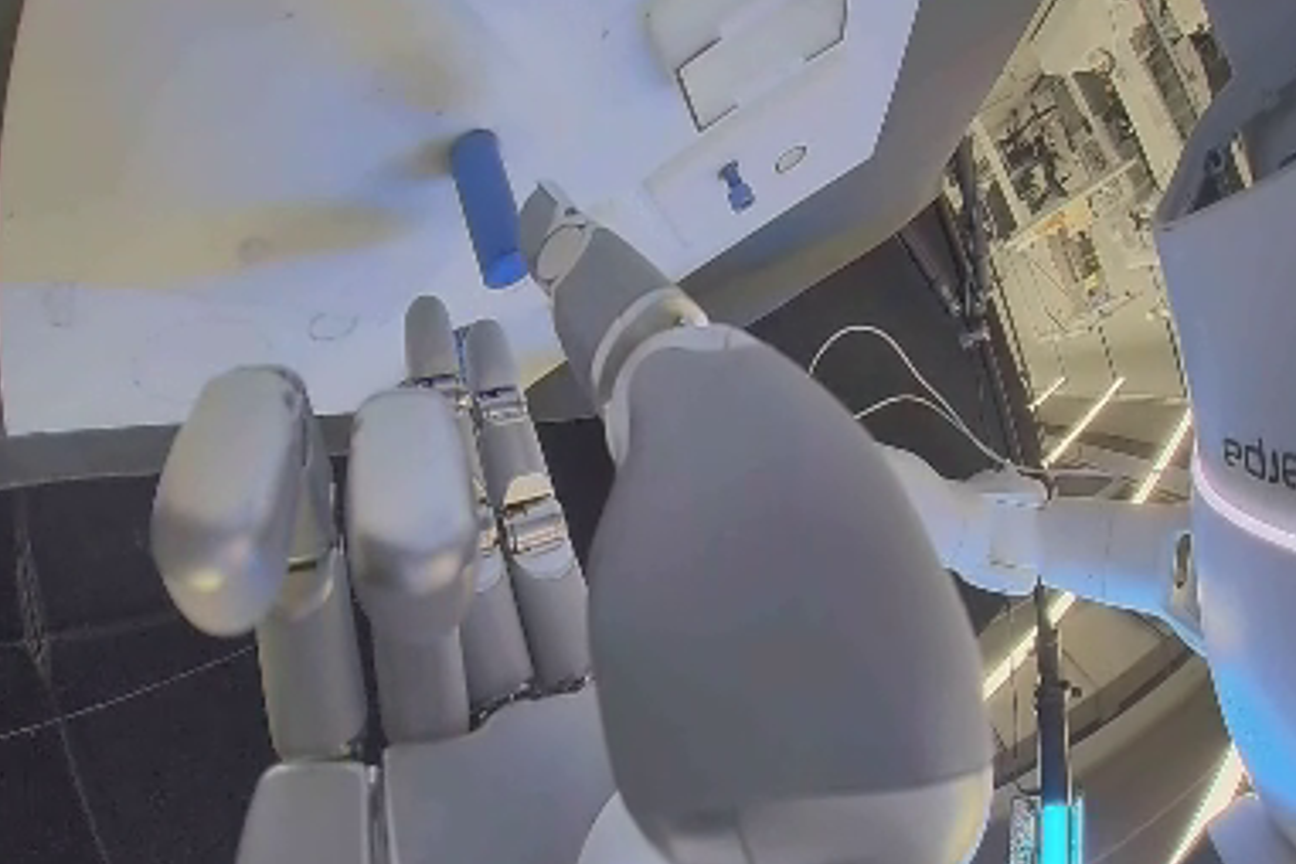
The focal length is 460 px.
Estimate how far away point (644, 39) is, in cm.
14.0
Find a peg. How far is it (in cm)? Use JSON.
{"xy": [484, 205], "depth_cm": 12.7}
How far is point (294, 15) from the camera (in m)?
0.08
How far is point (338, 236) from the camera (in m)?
0.15
